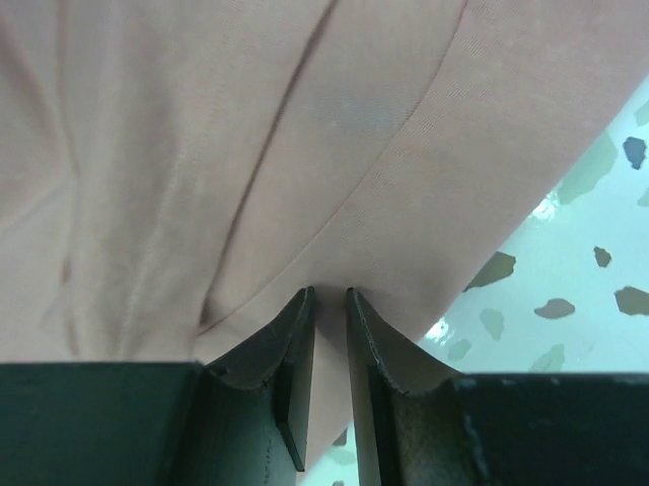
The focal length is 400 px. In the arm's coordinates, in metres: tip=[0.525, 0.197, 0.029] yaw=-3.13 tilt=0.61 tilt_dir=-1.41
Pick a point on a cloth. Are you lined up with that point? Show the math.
Cloth: at (210, 157)
Going straight down, the gripper lands at: (329, 293)
Error right in the image ≈ -0.042 m
Error up in the image ≈ 0.050 m
Image right, in the arm's axes = (cos(yaw), sin(yaw)) = (cos(-3.13), sin(-3.13)) = (-1.000, -0.012)
Image up, in the arm's axes = (-sin(yaw), cos(yaw)) = (0.012, -1.000)
Move = error right × image right + error up × image up = -0.042 × (-1.000, -0.012) + 0.050 × (0.012, -1.000) = (0.043, -0.049) m
New position = tip + move = (0.525, 0.197) + (0.043, -0.049) = (0.568, 0.148) m
Distance to move = √(0.043² + (-0.049)²) = 0.065 m
Lined up (within 0.02 m)? 0.065 ≥ 0.02, so no
